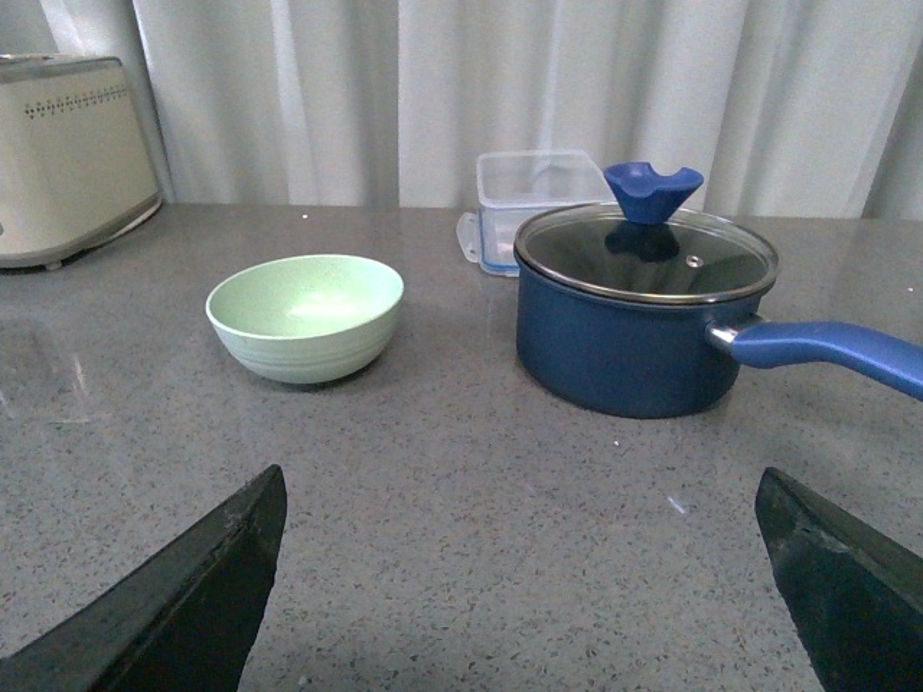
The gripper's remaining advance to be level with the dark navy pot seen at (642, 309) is 21.5 centimetres.
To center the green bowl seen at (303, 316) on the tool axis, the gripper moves 13.5 centimetres to the left and 13.4 centimetres down.
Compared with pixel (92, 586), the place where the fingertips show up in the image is higher.
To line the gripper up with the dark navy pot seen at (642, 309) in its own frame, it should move 9.2 centimetres to the right and 7.0 centimetres down.
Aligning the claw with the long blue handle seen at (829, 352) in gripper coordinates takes 16.8 centimetres to the right and 6.7 centimetres down.
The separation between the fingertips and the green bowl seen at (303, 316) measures 38.5 centimetres.
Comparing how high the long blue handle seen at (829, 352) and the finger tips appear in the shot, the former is higher.
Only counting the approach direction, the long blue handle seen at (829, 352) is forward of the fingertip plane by 16.2 centimetres.
